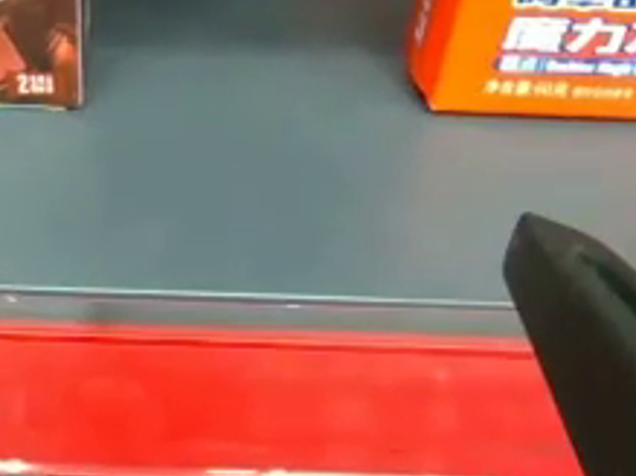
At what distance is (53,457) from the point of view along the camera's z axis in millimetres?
232

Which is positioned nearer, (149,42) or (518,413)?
(518,413)

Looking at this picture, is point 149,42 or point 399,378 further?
point 149,42

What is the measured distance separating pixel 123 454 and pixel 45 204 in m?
0.072

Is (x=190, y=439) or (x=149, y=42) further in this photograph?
(x=149, y=42)

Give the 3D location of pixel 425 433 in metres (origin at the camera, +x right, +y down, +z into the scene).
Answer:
(0.025, 0.048, 0.244)

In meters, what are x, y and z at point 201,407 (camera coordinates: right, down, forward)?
(-0.028, 0.041, 0.233)

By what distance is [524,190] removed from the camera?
0.935 ft

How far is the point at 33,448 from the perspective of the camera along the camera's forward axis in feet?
0.757

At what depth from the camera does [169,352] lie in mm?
227

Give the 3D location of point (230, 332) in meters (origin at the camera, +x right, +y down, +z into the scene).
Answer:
(-0.021, 0.022, 0.231)

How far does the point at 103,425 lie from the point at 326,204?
0.087m

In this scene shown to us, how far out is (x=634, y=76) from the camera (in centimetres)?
30.4

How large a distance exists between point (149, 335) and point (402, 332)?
0.197 feet

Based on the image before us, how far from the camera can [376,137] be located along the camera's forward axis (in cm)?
29.8

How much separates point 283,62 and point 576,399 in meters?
0.226

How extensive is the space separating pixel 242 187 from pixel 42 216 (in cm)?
5.7

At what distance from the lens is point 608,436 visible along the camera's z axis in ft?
0.362

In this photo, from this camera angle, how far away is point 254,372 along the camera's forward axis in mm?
232

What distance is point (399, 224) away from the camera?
0.877 ft

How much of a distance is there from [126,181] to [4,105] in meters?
0.055
